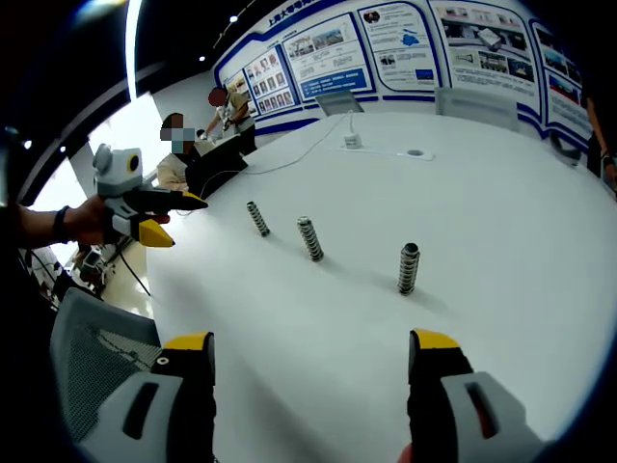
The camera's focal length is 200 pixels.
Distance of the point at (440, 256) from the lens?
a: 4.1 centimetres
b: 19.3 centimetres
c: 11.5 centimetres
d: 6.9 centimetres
b
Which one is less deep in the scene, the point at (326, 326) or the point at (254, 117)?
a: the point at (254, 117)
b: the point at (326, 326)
b
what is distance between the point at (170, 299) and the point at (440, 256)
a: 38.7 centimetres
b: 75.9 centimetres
a
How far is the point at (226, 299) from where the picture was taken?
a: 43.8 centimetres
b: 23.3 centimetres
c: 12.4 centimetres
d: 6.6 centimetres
b
